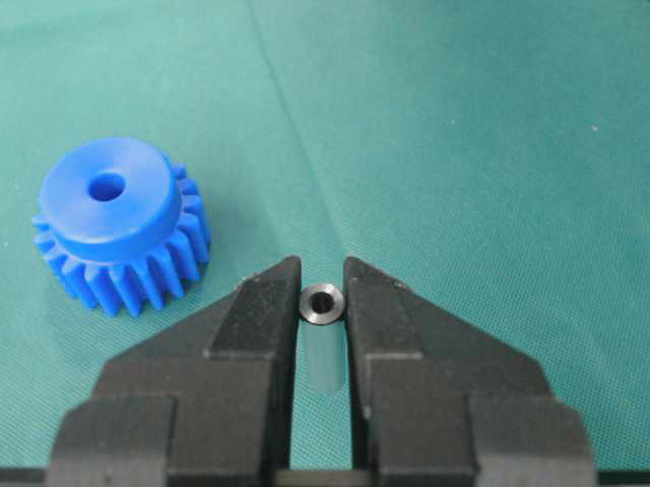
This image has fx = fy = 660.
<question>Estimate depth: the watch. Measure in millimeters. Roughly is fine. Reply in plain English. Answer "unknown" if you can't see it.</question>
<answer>unknown</answer>
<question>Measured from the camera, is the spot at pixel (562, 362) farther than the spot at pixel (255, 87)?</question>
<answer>nope</answer>
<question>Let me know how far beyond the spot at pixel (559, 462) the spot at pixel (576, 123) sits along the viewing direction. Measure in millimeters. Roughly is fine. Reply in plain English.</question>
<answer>Depth difference is 238mm.</answer>
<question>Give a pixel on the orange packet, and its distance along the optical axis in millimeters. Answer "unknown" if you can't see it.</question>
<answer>unknown</answer>
